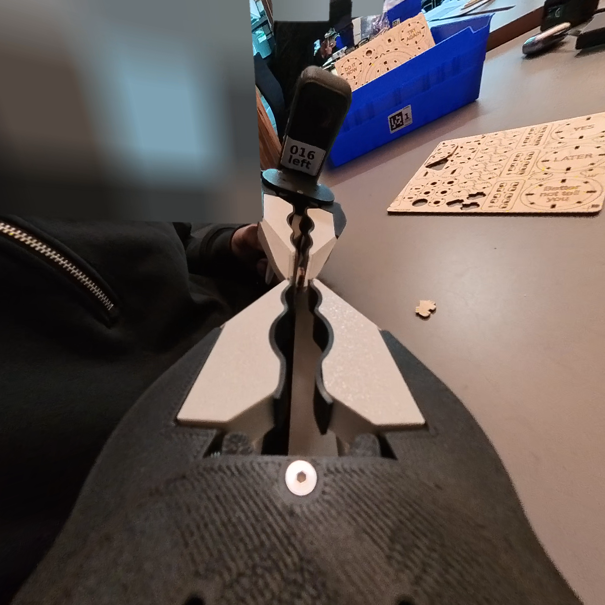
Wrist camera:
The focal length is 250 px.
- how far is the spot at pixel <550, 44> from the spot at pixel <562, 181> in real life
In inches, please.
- 17.4 in
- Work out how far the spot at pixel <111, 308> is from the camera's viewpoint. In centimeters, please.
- 19.4 cm
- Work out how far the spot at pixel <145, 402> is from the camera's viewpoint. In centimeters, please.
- 6.8 cm
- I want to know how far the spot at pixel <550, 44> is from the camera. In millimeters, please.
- 449 mm
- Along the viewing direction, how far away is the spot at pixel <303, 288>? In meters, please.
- 0.163 m
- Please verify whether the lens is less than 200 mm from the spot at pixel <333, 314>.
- Yes
